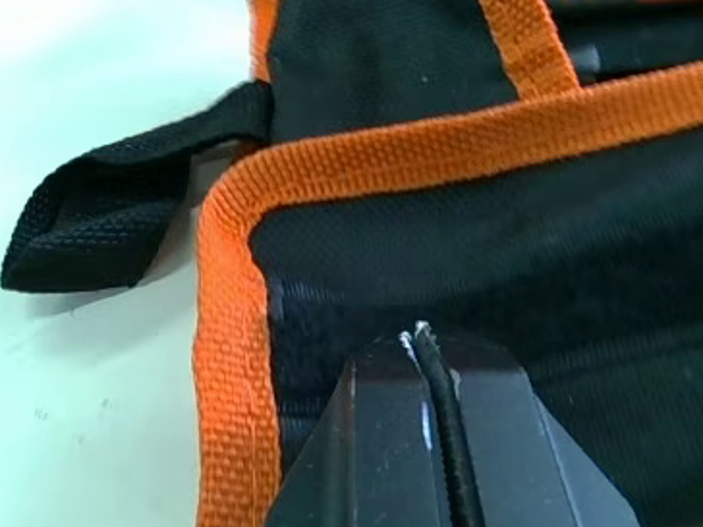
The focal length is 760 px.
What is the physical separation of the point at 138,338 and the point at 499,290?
0.190ft

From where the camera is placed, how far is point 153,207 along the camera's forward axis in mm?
131

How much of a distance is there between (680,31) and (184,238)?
0.311 feet

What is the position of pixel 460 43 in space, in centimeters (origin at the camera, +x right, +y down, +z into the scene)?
(1.8, -3.6, 12.5)

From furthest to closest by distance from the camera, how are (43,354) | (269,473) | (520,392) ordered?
(43,354) → (269,473) → (520,392)

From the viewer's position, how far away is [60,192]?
0.442 feet

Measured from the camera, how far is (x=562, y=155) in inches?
4.56

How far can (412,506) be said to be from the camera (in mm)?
61

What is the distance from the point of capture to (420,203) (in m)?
0.117

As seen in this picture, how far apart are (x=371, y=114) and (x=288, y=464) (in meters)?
0.061

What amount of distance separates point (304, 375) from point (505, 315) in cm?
2.9

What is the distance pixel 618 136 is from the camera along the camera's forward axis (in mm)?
114

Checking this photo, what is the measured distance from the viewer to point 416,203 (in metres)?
0.117

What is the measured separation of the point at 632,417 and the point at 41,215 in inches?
4.00

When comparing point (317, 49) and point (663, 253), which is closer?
point (663, 253)

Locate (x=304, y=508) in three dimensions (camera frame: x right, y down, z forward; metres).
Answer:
(-0.004, 0.021, 0.064)

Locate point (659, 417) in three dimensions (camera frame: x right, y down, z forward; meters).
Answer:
(0.039, 0.020, 0.095)

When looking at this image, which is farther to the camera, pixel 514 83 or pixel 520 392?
pixel 514 83

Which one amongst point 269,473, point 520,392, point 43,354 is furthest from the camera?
point 43,354

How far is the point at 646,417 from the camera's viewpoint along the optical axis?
0.313ft

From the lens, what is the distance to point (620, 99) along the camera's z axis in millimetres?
114

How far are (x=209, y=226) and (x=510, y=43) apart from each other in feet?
0.183

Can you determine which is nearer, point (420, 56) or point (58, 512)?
point (58, 512)
